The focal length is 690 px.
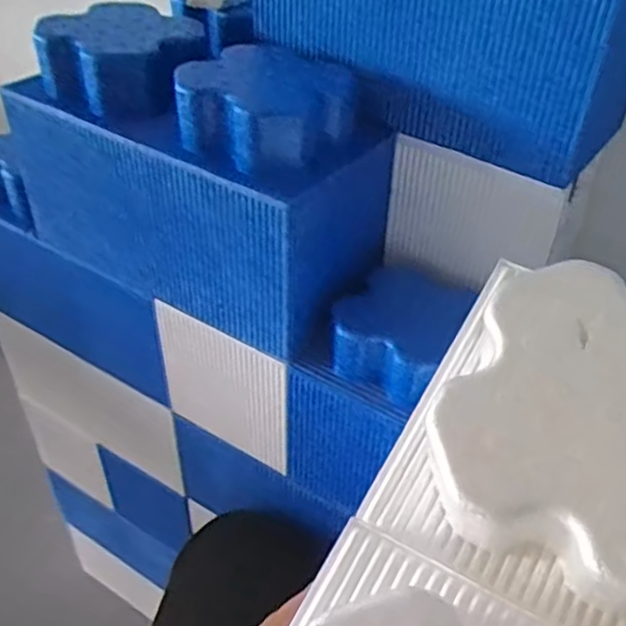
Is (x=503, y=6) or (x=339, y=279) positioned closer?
(x=503, y=6)

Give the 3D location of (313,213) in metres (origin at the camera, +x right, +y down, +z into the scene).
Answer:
(0.002, -0.075, 0.539)

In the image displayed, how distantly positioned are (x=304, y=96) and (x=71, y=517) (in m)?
0.904

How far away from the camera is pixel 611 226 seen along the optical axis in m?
0.665

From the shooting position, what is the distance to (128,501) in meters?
1.020

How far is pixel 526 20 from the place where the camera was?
0.480 metres

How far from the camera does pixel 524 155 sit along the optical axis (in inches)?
20.74

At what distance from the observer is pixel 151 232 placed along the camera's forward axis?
63.2 cm

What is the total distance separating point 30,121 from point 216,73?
0.195 metres

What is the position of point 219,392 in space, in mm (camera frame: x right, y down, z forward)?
(-97, 85, 737)

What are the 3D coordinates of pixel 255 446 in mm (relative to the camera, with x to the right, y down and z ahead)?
(-61, 148, 757)

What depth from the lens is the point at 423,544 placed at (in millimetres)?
282

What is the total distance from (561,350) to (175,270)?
0.435 meters

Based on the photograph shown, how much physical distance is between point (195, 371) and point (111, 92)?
10.87 inches

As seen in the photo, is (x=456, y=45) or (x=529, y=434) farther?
(x=456, y=45)

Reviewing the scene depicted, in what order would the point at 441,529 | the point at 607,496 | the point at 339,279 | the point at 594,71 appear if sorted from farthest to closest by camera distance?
the point at 339,279 > the point at 594,71 > the point at 441,529 > the point at 607,496

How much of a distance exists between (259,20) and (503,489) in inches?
19.69

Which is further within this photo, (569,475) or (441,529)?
(441,529)

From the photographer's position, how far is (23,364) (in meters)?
1.064

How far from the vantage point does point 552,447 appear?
0.793ft

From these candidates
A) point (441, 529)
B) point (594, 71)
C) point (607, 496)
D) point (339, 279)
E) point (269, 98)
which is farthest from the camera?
point (339, 279)

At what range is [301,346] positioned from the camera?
1.932 feet

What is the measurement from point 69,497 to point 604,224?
940 millimetres
